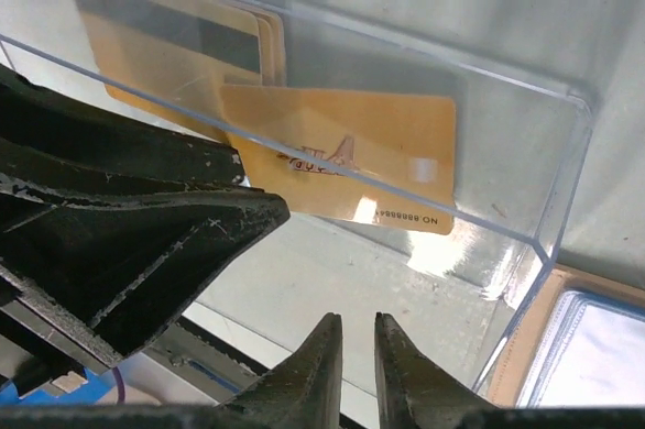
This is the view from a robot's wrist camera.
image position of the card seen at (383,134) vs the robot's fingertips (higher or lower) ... higher
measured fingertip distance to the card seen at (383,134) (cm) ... 6
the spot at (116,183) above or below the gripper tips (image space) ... above
